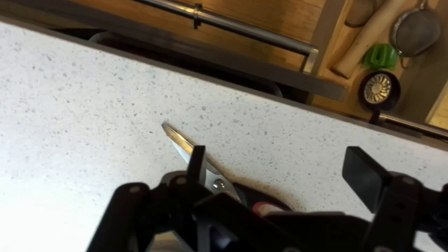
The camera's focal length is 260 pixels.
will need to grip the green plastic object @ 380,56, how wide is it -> ~6.9cm.
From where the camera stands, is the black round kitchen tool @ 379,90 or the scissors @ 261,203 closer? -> The scissors.
